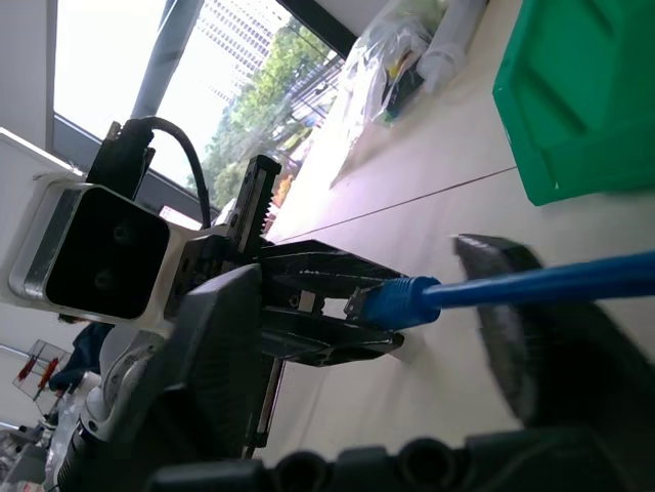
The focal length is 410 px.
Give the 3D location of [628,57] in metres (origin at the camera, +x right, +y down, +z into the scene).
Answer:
(0.178, -0.109, 0.232)

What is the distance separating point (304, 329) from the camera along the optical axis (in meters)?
0.146

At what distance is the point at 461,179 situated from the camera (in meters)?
0.330

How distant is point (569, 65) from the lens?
8.81 inches

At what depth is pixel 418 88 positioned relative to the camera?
1.603ft

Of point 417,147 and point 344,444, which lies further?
point 417,147

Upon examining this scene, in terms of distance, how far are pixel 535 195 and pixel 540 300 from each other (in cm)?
17.7

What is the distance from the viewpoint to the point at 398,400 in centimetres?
24.0

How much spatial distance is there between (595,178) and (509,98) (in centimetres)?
5.8

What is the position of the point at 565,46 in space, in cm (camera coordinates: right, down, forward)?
(13.7, -11.2, 22.4)

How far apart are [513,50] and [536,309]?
0.199m

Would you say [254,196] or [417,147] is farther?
[417,147]

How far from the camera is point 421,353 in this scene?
250 millimetres

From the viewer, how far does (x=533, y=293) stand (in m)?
0.065

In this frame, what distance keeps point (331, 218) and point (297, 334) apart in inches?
14.65

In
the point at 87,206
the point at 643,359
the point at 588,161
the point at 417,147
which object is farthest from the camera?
the point at 417,147

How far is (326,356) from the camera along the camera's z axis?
0.152 metres

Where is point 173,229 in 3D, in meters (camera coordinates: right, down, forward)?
(-0.066, -0.007, 0.180)

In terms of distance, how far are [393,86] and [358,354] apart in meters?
0.402

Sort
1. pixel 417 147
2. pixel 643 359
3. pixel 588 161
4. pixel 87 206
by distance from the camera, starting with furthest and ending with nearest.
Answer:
pixel 417 147 > pixel 588 161 > pixel 87 206 > pixel 643 359

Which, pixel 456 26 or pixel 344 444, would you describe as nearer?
pixel 344 444

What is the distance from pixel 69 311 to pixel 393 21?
51.7 cm

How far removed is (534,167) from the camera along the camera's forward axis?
212 millimetres
